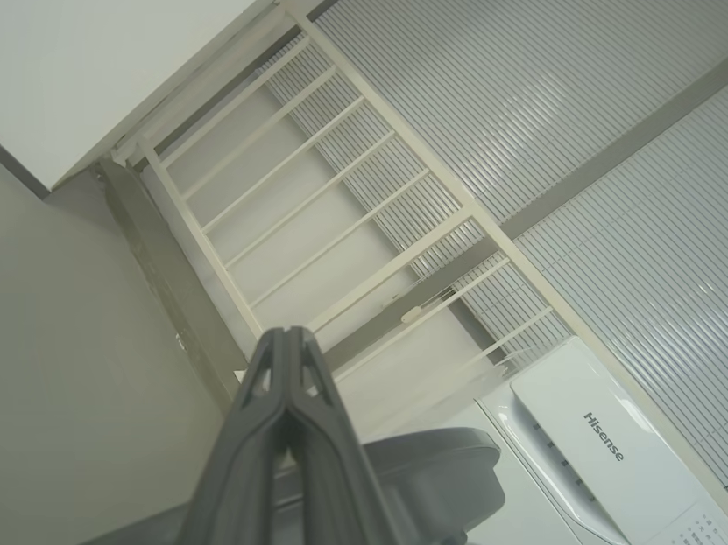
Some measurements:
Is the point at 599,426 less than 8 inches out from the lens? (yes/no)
No.

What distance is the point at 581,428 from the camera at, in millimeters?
496

